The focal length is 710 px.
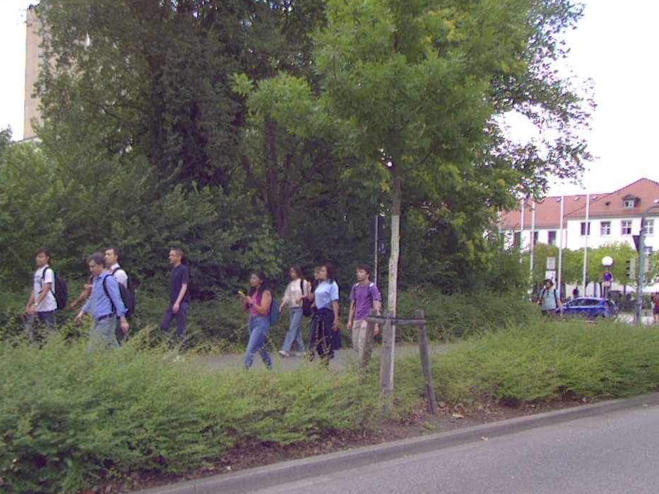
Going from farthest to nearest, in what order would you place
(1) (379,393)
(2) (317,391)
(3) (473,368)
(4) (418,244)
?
(4) (418,244)
(3) (473,368)
(1) (379,393)
(2) (317,391)

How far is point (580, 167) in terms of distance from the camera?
33139 millimetres

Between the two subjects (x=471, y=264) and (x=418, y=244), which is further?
(x=471, y=264)

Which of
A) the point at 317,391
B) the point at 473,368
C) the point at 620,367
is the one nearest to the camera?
the point at 317,391

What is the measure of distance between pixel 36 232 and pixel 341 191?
8290 mm

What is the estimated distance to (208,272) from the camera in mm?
14443

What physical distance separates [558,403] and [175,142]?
8099 millimetres

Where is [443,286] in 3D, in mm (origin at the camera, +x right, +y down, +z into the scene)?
(3313, 1157, 21774)

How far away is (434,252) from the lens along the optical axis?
2148 cm

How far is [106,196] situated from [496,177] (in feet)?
40.3

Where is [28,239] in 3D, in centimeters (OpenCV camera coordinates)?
(-514, -14, 1157)

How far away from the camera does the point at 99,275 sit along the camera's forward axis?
28.0 feet

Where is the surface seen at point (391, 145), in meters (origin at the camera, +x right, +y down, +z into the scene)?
(0.64, -1.04, 7.86)

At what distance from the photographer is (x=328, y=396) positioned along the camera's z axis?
21.2ft

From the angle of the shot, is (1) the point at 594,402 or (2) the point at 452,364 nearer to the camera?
(2) the point at 452,364

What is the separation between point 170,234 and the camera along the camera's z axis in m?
13.2

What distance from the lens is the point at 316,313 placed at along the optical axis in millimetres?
11409

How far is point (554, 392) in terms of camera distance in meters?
9.41

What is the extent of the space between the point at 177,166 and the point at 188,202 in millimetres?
1687

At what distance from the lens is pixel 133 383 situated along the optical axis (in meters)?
5.06

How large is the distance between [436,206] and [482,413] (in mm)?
17191

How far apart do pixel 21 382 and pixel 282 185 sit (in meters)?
17.4

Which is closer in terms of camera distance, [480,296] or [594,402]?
[594,402]
